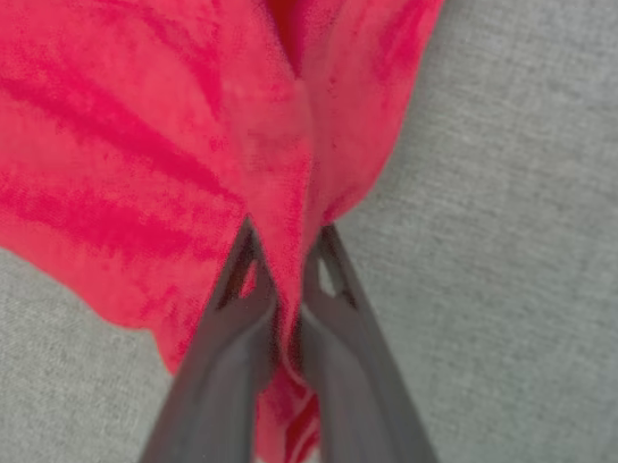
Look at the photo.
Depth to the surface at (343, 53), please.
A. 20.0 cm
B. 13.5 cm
B.

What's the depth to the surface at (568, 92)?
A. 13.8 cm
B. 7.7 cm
A.

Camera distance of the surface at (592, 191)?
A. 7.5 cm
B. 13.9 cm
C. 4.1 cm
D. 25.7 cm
B.

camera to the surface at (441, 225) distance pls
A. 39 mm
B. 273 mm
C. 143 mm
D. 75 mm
C.

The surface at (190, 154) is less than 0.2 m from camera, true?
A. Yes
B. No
A.

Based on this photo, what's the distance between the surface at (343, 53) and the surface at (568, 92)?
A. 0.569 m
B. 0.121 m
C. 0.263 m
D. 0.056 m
D.

